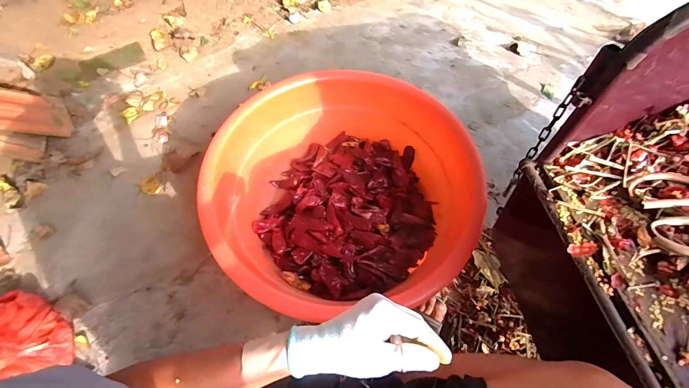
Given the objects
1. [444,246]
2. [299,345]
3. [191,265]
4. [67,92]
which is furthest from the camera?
[67,92]

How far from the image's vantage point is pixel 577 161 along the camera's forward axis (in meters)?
0.437

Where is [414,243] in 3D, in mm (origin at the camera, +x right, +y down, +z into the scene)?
(164, 115, 752)

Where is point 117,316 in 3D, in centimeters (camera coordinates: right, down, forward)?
(-53.0, 28.5, 74.8)

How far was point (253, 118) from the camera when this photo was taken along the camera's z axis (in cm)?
76.4

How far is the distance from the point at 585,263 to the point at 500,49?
3.550 ft

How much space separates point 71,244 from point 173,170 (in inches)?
12.09

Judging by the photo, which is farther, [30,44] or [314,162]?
[30,44]

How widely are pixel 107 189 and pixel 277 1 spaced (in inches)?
41.36

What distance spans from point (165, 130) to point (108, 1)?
97.0cm

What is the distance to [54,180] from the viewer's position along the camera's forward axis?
36.86 inches

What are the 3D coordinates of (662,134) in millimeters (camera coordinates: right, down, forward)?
(405, -76, 408)

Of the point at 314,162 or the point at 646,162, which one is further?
the point at 314,162

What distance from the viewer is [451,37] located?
124.6cm

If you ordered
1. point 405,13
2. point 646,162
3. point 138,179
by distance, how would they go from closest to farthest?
point 646,162
point 138,179
point 405,13

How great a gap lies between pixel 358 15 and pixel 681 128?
121.4cm

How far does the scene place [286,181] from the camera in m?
0.893

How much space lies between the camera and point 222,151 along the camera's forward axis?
27.60 inches

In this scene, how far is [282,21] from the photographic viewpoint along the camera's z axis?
1344mm

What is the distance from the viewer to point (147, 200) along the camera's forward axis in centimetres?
89.2

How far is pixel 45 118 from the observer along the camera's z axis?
3.303 ft

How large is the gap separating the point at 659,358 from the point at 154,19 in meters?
1.770

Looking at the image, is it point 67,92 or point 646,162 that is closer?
point 646,162
